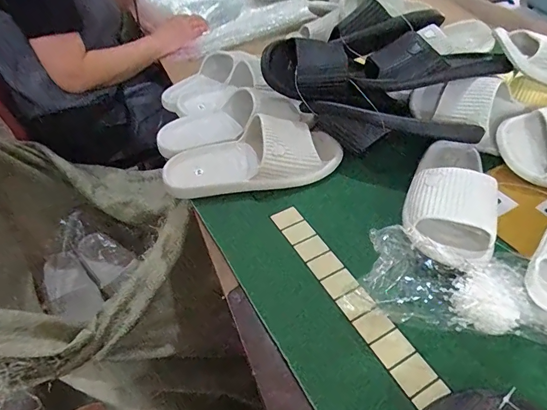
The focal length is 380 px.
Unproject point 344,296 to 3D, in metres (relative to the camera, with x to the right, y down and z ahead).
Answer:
(0.083, 0.107, 0.445)

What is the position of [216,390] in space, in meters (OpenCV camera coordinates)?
(-0.108, 0.349, 0.715)

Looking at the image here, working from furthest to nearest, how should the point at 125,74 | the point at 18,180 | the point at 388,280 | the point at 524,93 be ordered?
1. the point at 125,74
2. the point at 18,180
3. the point at 524,93
4. the point at 388,280

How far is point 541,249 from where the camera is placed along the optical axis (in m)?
0.430

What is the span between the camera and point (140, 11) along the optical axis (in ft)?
3.590

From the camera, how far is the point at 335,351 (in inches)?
16.05

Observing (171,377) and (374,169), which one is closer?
(374,169)

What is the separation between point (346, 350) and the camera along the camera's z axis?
40.6cm

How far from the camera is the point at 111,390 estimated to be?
2.026 feet

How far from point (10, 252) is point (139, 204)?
26.4 cm

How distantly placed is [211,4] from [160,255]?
812 millimetres

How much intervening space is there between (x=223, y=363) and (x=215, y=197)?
1.131 ft

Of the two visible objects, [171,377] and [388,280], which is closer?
[388,280]

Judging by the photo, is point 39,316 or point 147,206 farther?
point 147,206

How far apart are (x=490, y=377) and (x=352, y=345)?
137 millimetres

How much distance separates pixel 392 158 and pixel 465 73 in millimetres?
185

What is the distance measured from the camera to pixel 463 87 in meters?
0.606

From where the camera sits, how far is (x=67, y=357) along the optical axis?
498 mm

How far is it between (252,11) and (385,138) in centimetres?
66.0

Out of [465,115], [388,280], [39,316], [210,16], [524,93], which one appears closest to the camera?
[388,280]

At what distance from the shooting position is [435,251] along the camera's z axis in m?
0.428

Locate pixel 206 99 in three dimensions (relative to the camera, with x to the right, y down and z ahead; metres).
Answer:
(-0.133, -0.210, 0.756)

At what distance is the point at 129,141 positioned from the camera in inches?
40.15
